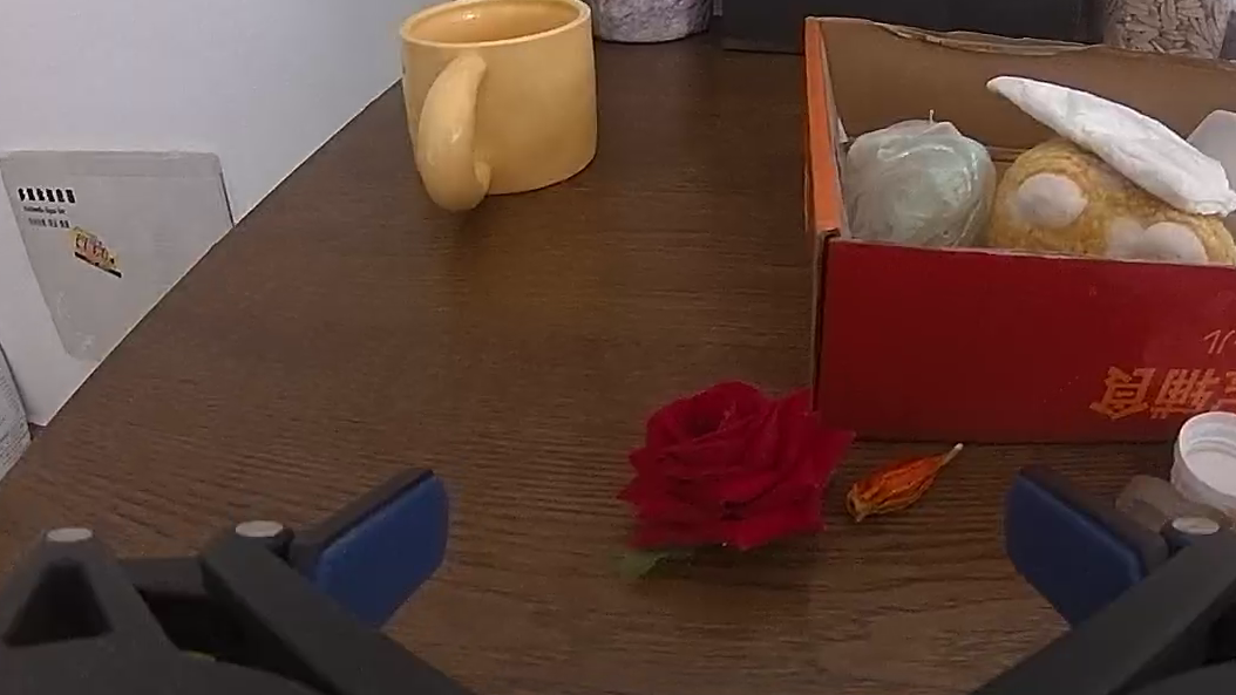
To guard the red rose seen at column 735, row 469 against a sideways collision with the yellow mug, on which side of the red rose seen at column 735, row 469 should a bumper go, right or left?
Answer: left
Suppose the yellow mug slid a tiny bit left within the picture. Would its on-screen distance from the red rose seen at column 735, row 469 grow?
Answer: yes
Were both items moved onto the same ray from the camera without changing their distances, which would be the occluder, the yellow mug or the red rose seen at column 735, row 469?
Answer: the red rose
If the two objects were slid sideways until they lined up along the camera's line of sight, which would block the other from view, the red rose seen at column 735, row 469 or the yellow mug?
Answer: the red rose
